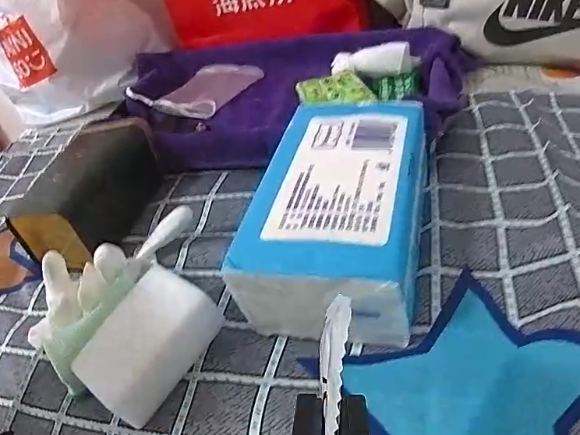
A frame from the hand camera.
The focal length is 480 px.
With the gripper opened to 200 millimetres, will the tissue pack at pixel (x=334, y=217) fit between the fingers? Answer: Yes
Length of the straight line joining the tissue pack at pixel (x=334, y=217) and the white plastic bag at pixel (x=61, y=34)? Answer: Approx. 437 millimetres
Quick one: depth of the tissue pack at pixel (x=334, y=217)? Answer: Approx. 236 millimetres
